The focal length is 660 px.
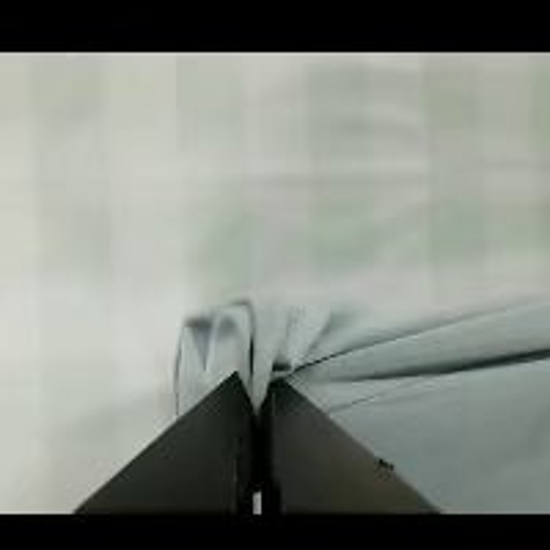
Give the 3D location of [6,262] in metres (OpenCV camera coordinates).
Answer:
(-0.143, -0.007, 0.351)

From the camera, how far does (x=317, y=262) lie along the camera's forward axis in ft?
1.296

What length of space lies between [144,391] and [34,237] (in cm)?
10.3

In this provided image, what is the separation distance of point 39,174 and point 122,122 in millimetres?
54

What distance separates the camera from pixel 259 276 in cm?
38.6

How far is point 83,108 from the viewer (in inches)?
14.37

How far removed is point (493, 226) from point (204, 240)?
0.609 feet

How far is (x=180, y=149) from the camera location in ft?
1.238

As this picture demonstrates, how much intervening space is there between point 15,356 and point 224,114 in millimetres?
178

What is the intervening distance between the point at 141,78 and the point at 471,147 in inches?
8.18

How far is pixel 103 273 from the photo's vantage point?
36.4 centimetres

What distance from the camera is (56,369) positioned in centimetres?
35.5

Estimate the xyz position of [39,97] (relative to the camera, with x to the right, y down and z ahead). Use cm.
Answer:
(-12.8, -9.6, 35.9)

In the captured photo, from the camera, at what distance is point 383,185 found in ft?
1.337

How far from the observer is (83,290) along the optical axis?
1.183ft

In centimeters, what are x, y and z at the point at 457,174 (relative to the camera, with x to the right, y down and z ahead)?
(11.5, -6.3, 42.0)

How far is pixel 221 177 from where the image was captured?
0.383m

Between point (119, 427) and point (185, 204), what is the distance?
0.427ft
